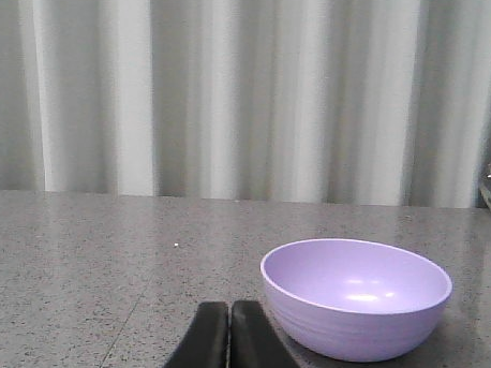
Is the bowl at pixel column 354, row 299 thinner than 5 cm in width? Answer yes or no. No.
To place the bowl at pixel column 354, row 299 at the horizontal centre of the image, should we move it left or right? Left.
